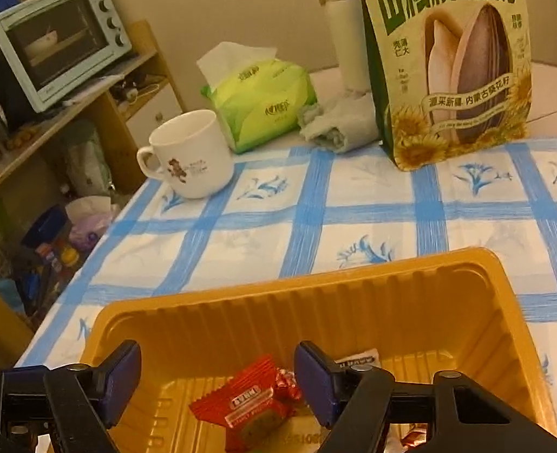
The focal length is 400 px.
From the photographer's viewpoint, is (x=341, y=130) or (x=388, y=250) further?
(x=341, y=130)

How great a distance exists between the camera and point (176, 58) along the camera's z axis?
121.9 cm

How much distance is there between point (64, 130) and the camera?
42.18 inches

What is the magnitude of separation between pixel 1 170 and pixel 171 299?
2.247ft

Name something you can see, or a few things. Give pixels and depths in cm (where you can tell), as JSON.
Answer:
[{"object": "red wrapped snack", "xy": [253, 410], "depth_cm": 20.9}, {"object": "small foil-wrapped sweet", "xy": [286, 383]}]

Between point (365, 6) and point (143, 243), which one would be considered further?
point (143, 243)

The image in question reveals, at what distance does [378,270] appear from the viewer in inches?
9.44

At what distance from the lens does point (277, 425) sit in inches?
9.23

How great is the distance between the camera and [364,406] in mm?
76

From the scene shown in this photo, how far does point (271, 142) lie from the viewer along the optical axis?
545mm

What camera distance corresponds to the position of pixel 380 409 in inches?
2.96

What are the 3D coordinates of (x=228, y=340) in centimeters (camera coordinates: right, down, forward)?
(-3.3, 7.7, 26.7)

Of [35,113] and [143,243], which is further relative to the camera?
[35,113]

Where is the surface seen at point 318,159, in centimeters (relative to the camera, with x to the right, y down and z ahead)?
(4.8, -7.9, 47.5)

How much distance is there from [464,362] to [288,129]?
1.308ft

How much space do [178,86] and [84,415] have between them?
135.2 cm

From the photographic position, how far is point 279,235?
390 mm

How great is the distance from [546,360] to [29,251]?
1125 mm
